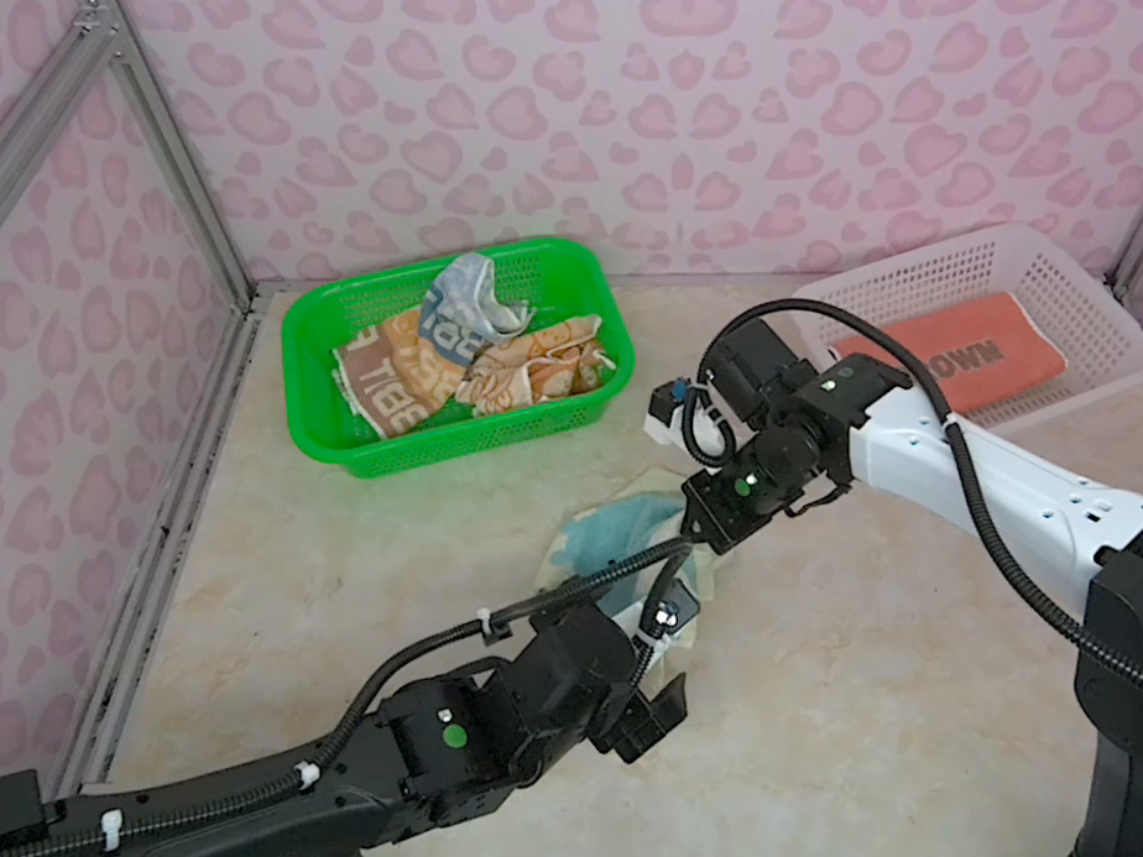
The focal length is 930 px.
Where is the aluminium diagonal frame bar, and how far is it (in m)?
(77, 71), 0.872 m
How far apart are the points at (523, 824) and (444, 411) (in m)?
0.464
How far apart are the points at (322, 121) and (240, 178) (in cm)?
14.5
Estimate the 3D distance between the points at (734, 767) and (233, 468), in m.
0.644
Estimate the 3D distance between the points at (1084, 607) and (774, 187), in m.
0.743
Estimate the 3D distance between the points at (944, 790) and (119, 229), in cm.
101.0
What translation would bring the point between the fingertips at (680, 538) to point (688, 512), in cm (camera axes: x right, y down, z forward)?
0.1, -4.1, -10.3
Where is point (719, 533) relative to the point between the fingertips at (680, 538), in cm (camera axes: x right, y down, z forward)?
2.5, -2.6, -11.4
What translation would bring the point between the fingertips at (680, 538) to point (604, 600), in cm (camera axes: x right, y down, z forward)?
-6.8, 2.7, -11.9
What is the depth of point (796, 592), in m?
0.946
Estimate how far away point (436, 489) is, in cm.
103.3
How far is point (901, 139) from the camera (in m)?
1.106
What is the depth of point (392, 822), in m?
0.525
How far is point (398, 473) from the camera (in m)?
1.034
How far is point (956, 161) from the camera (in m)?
1.130
